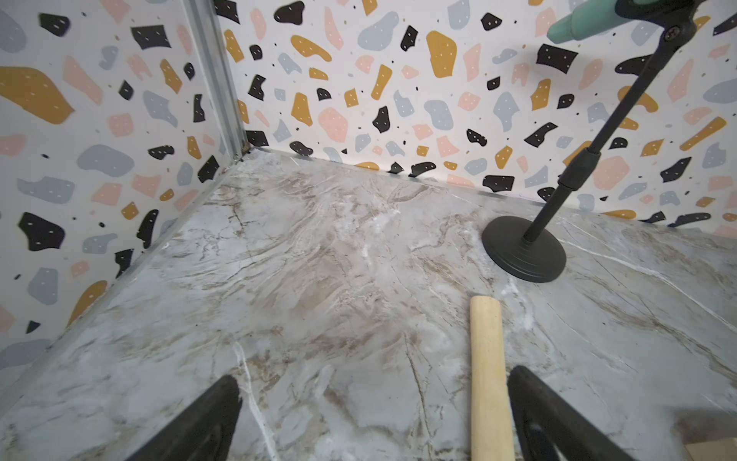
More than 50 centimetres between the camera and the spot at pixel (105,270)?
No

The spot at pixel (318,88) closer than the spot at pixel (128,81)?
No

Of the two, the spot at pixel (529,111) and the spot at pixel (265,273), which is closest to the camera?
The closer one is the spot at pixel (265,273).

